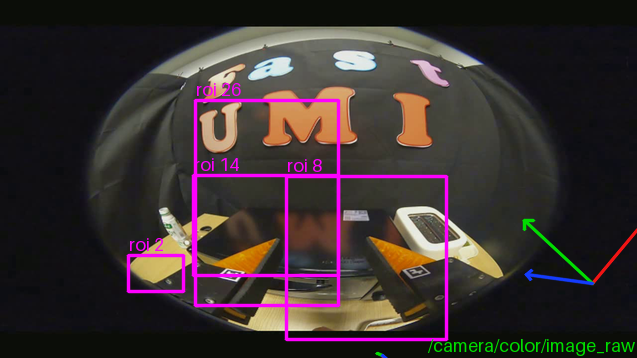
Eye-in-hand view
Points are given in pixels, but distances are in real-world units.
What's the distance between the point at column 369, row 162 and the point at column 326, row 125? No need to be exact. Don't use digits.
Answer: twenty-six centimetres
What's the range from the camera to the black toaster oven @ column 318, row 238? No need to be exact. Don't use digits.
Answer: thirty centimetres
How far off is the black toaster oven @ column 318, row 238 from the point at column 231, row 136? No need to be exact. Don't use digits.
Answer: seventy-five centimetres
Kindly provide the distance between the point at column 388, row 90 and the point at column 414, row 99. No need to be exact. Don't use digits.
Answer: fourteen centimetres
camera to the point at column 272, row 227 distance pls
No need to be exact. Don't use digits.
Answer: thirty-four centimetres
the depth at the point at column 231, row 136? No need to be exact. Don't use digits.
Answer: seventy-one centimetres
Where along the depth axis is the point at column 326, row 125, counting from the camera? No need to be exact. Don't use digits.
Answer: sixty-six centimetres
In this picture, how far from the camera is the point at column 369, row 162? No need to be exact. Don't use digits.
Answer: sixty-nine centimetres
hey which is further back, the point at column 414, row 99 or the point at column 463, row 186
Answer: the point at column 463, row 186
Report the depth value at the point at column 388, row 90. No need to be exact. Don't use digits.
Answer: fifty-eight centimetres
